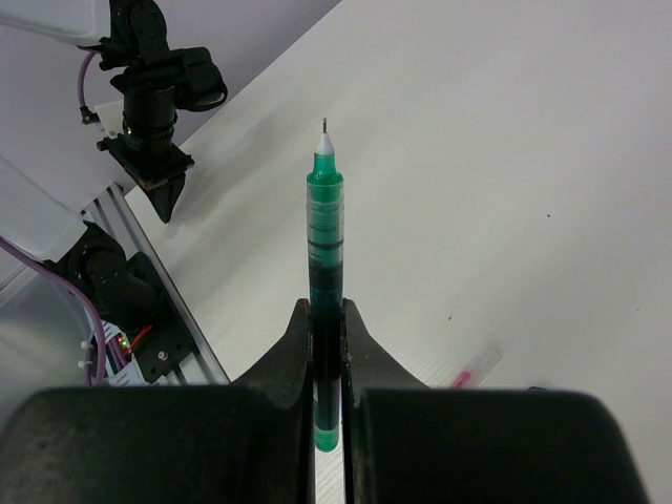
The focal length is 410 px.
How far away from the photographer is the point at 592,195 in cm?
38.2

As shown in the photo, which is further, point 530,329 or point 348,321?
point 530,329

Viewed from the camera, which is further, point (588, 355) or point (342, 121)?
point (342, 121)

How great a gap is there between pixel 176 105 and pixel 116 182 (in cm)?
29.3

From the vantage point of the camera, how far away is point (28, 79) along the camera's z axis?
0.576 meters

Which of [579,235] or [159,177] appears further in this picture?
[159,177]

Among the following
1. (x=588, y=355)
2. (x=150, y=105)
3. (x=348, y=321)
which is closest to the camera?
(x=348, y=321)

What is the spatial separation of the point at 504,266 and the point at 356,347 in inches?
12.68

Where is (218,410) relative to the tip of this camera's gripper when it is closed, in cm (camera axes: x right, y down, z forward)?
(-0.8, -0.8, -11.5)

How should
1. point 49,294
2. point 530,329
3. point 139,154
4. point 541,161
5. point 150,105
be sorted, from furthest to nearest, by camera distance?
point 49,294, point 139,154, point 150,105, point 541,161, point 530,329

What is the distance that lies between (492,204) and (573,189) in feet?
0.244

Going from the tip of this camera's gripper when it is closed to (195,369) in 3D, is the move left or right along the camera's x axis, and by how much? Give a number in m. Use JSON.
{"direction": "left", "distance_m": 0.154}

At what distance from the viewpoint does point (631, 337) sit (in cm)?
31.7

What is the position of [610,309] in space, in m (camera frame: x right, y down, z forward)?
(0.225, 0.046, 0.331)

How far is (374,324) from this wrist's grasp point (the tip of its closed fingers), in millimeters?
264

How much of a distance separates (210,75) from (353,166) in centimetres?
21.3

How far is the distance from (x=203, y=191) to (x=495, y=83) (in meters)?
0.423

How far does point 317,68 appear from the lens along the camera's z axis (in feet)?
2.135

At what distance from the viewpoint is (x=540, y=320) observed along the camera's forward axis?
348mm

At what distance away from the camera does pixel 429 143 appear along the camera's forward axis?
489 millimetres

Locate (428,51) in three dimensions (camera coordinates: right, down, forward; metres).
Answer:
(0.132, -0.281, 0.570)

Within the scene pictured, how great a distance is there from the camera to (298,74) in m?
0.665

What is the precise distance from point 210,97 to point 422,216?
12.24 inches

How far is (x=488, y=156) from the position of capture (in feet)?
1.469

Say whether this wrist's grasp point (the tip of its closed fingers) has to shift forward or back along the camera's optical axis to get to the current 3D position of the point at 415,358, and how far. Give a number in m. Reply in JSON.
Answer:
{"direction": "forward", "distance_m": 0.224}

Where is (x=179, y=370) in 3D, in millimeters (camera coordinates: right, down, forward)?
(-177, 134, 467)

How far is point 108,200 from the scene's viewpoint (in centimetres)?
69.8
